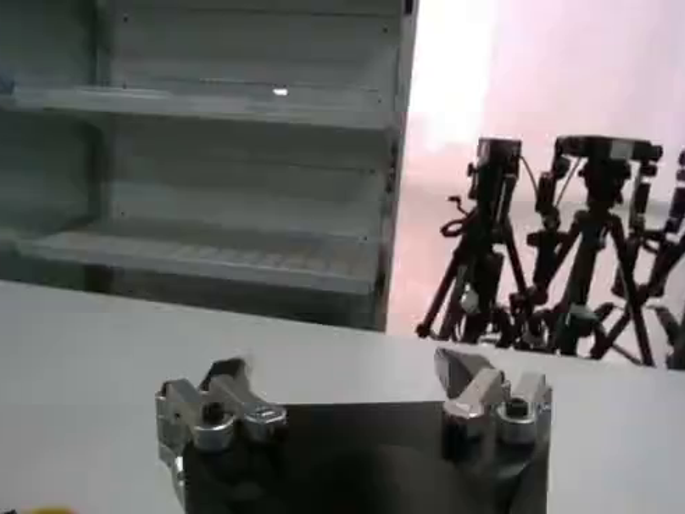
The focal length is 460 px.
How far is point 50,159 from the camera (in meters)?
1.253

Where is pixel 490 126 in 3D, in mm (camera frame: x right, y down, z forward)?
(435, -383, 1365)

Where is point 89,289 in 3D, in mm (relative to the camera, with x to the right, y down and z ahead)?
(-805, 104, 1457)

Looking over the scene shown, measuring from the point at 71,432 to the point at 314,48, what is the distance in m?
1.214

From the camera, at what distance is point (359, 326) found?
1408 millimetres

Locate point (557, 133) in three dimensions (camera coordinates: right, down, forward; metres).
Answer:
(0.666, -0.382, 1.436)

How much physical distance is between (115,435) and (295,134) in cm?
110.6

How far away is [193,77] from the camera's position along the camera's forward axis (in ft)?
4.537

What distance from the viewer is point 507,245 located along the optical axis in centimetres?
112.3

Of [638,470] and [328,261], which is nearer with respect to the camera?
[638,470]

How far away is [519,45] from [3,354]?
145.4 centimetres

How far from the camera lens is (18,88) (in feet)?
3.573

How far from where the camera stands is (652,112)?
140.8cm

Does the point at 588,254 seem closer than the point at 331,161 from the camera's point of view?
Yes

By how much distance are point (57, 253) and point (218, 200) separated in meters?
0.466

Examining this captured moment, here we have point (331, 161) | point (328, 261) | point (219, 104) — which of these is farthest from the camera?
point (331, 161)

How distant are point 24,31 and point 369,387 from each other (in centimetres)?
124.4

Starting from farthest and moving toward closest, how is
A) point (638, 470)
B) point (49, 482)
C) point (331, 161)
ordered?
point (331, 161) > point (638, 470) > point (49, 482)

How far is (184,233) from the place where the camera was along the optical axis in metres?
1.325

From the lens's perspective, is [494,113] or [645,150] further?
[494,113]

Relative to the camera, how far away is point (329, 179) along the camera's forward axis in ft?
4.486

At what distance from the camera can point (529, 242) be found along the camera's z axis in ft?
3.584

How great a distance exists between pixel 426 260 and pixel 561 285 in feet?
1.243
